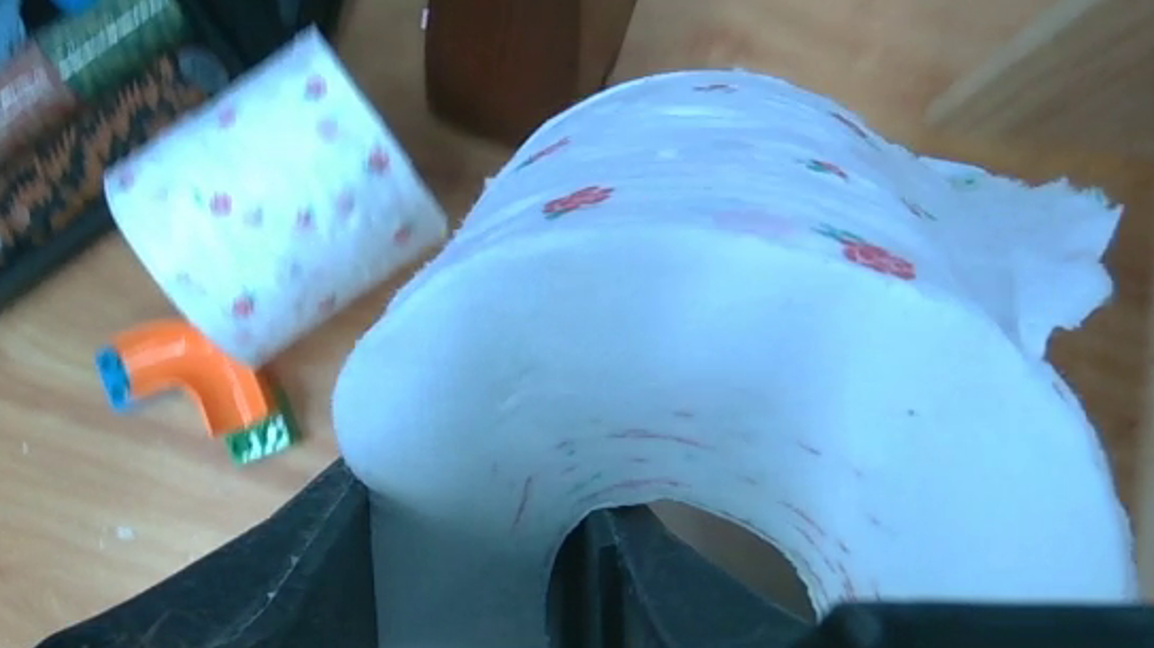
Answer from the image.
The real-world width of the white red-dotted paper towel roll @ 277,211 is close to 0.114 metres.
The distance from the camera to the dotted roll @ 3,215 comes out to 0.450 metres.
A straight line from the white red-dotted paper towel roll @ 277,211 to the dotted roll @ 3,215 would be 0.169 metres long.
